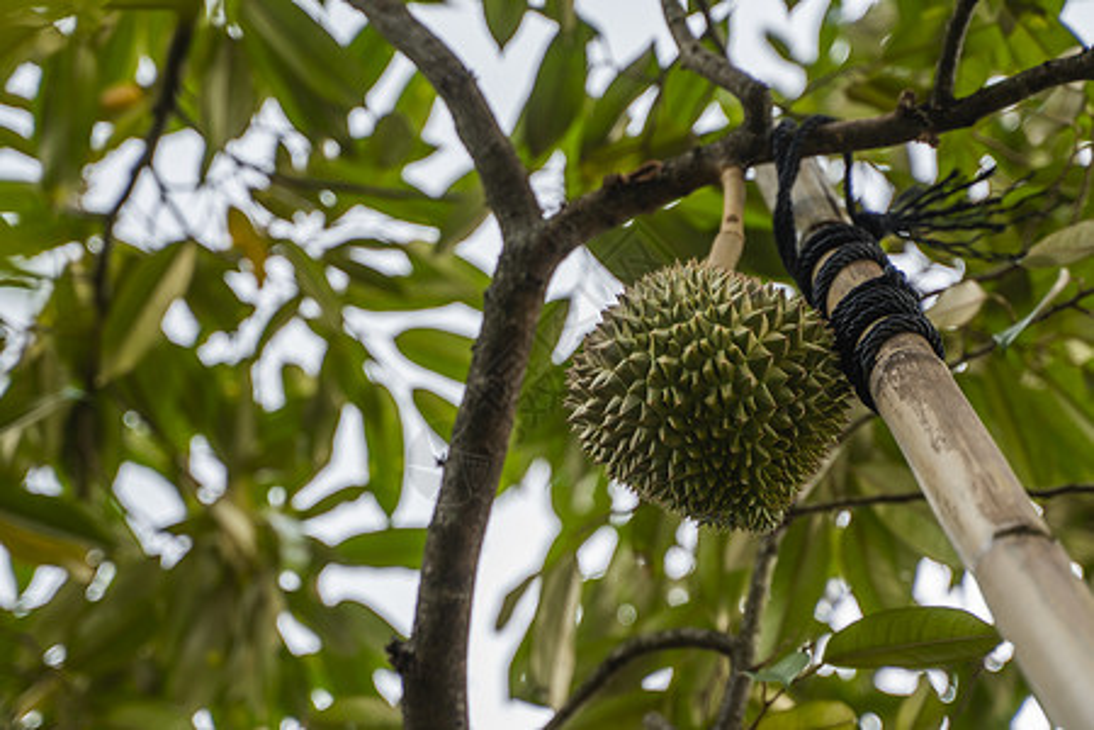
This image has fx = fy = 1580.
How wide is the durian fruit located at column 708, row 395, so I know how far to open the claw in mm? That'd be about 174 millimetres.
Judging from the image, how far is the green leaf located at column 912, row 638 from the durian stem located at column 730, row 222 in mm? Straight line: 308 millimetres.
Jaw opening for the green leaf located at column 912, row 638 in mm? I'd estimate 40 millimetres.
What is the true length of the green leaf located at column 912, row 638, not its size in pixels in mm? I'd say 117 millimetres.
